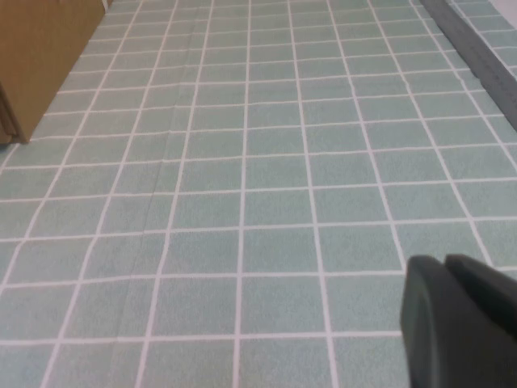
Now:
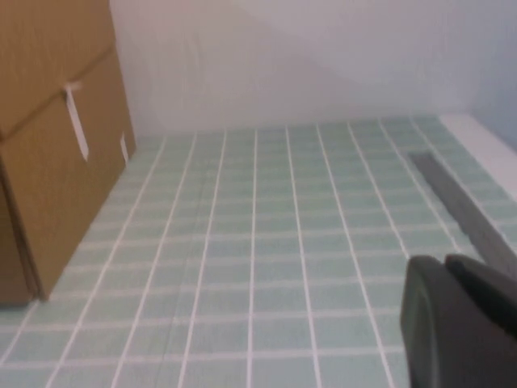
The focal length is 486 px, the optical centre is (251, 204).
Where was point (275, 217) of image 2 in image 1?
[272, 64]
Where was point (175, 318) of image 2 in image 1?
[165, 159]
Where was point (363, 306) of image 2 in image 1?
[363, 147]
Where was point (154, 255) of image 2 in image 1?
[140, 100]
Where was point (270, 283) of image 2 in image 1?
[265, 126]
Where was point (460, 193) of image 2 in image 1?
[473, 38]
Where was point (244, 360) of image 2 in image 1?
[237, 196]
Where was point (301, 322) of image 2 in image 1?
[297, 161]
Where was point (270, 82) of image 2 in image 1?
out of view
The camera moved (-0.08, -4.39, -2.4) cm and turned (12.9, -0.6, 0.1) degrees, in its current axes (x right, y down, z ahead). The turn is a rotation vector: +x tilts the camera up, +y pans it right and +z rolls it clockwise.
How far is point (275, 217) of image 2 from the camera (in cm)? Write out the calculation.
Same point in image 1: (272, 64)
Lens distortion: small
Without the rotation = (272, 64) rotated by (-12.9, 0.6, -0.1) degrees = (276, 177)
Parallax in y = 177 - 217 = -40 px
Pixels from centre = 177 - 204 = -27 px
Depth = (focal length * move down - pixels from centre * move ahead) / parallax = (486 * (-4.39) - (-27) * (-2.4)) / (-40) = (-2133.54 - 64.8) / (-40) = -2198.34 / (-40) = 55.0 cm
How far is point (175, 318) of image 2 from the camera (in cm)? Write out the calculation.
Same point in image 1: (165, 159)
Lens distortion: small
Without the rotation = (165, 159) rotated by (-12.9, 0.6, -0.1) degrees = (170, 269)
Parallax in y = 269 - 318 = -49 px
Pixels from centre = 269 - 204 = 65 px
Depth = (focal length * move down - pixels from centre * move ahead) / parallax = (486 * (-4.39) - 65 * (-2.4)) / (-49) = (-2133.54 - (-156)) / (-49) = -1977.54 / (-49) = 40.4 cm
